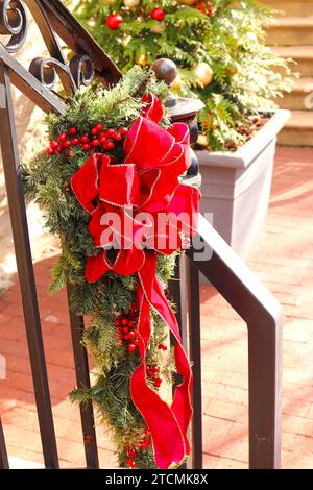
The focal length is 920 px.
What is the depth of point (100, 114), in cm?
159.7
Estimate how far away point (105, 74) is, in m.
1.787
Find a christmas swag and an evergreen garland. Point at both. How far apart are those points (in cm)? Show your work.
Christmas swag: pixel (122, 254), depth ≈ 159.8 cm
Evergreen garland: pixel (112, 286), depth ≈ 169.2 cm
Offset across the image ≈ 6.3 cm
Depth offset = 169.2 - 159.8 = 9.4 cm
Straight-line distance = √(offset across the image² + depth offset²) = √(6.3² + 9.4²) = 11.3 cm
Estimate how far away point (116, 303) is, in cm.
168.8
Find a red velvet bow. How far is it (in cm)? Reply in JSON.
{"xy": [135, 225], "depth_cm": 156.5}
